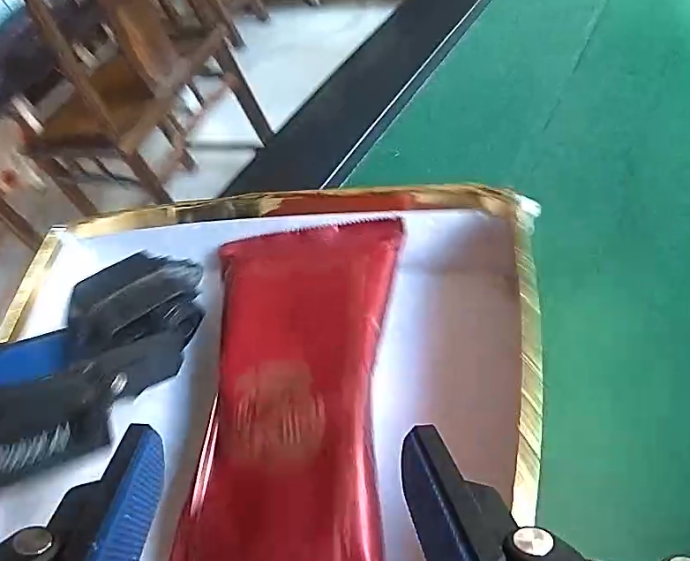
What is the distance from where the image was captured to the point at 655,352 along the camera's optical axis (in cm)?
19.2

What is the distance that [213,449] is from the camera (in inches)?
7.40

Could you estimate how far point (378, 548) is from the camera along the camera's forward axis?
0.161m

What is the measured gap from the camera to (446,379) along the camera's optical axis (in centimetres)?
19.8

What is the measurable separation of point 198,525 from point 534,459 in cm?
11.5

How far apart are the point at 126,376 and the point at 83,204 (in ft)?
4.260

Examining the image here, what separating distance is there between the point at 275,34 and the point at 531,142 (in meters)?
2.065

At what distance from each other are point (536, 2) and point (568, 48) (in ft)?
0.237

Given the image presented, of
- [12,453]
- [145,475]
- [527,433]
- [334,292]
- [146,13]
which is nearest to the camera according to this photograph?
[145,475]

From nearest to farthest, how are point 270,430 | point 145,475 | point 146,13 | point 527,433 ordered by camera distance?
point 145,475 < point 527,433 < point 270,430 < point 146,13

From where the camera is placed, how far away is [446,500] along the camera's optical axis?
89mm

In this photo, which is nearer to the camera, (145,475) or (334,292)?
(145,475)

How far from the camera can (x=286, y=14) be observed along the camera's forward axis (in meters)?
2.169

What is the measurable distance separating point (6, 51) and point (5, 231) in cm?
92.8

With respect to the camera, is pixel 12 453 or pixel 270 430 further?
pixel 270 430

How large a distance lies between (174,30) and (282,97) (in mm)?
653

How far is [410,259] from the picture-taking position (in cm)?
23.0

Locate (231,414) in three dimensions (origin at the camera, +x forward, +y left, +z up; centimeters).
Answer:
(19.2, 4.1, -4.9)

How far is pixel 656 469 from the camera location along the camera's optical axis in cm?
16.6

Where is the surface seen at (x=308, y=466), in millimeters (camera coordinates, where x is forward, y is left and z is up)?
(174, 11, -62)

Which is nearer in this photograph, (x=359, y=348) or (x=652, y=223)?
(x=359, y=348)

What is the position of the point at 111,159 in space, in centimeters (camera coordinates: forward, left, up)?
(100.2, 46.1, 24.6)

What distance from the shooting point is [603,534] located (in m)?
0.160
